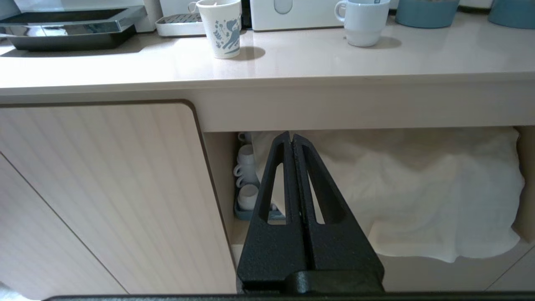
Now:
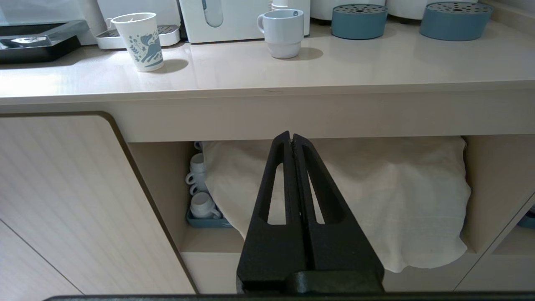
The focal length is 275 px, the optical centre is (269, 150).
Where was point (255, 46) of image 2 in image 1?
[328, 34]
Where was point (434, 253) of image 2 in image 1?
[487, 243]
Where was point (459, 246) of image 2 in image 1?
[512, 237]
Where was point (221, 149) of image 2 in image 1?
[272, 140]
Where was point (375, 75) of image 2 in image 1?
[469, 63]
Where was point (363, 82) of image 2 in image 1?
[462, 70]
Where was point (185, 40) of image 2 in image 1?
[248, 27]
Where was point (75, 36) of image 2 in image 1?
[134, 23]
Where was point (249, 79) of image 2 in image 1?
[340, 67]
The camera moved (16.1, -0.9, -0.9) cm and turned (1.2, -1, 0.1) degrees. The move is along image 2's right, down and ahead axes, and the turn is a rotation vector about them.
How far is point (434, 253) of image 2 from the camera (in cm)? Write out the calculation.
Match in image 1: (487, 243)
Lens distortion: small
Without the rotation = (487, 243) rotated by (-1.2, 1, -0.1) degrees = (497, 250)
Parallax in x = 497 - 434 = 63 px
Pixels from centre = 497 - 269 = 228 px
Depth = (focal length × move right - pixels from centre × move ahead) / parallax = (275 × 16.1 - 228 × (-0.9)) / 63 = (4427.5 - (-205.2)) / 63 = 4632.7 / 63 = 73.5 cm
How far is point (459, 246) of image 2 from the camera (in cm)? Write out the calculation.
Match in image 1: (512, 237)
Lens distortion: small
Without the rotation = (512, 237) rotated by (-1.2, 1, -0.1) degrees = (523, 244)
Parallax in x = 523 - 459 = 64 px
Pixels from centre = 523 - 269 = 254 px
Depth = (focal length × move right - pixels from centre × move ahead) / parallax = (275 × 16.1 - 254 × (-0.9)) / 64 = (4427.5 - (-228.6)) / 64 = 4656.1 / 64 = 72.8 cm
